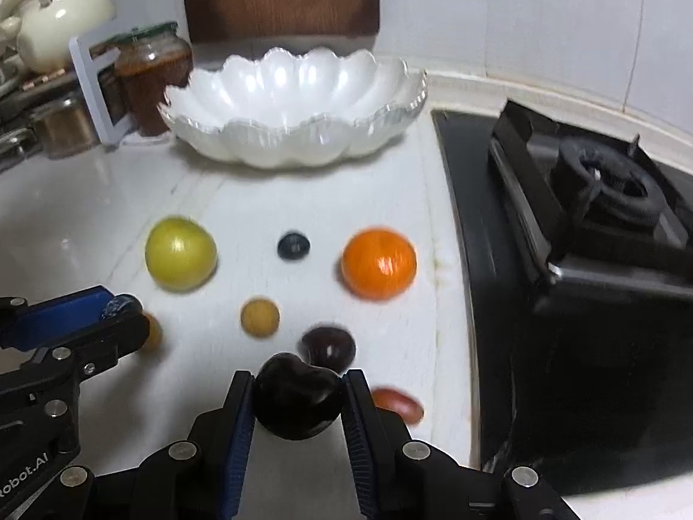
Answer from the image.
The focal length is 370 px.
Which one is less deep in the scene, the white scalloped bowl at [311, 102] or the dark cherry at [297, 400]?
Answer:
The dark cherry is nearer the lens.
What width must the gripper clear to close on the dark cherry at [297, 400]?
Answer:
Just about 2.8 cm.
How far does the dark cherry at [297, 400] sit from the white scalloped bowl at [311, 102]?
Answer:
The distance is about 42.5 cm.
